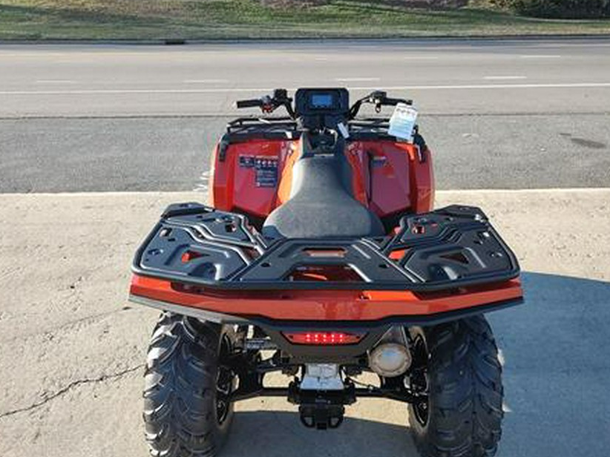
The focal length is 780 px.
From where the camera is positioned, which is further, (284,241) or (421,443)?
(421,443)

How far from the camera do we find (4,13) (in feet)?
87.8

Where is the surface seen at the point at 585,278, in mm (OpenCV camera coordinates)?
(1823, 326, 5043)

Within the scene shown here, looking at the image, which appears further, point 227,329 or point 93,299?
point 93,299

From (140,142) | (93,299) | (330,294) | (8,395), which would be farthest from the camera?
(140,142)

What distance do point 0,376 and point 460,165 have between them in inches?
211

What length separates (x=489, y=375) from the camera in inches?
114

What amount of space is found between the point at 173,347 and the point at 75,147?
6.49 meters

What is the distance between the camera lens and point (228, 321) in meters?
2.56

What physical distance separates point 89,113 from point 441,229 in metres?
8.93

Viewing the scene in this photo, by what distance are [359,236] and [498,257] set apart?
52 cm

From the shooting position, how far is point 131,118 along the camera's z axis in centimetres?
1052

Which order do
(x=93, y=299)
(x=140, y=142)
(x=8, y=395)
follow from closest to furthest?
(x=8, y=395), (x=93, y=299), (x=140, y=142)

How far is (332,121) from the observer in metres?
4.03

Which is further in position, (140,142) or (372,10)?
(372,10)

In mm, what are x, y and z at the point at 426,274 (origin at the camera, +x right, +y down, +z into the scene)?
(391, 149, 2503)

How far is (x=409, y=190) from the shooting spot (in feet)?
12.9

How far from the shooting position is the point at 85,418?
3.64 meters

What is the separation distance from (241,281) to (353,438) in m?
1.34

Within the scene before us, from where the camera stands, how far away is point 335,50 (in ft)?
62.3

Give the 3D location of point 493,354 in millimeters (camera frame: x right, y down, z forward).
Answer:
(716, 481, 2952)

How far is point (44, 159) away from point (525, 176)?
501 cm

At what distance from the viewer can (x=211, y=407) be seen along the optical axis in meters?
2.96
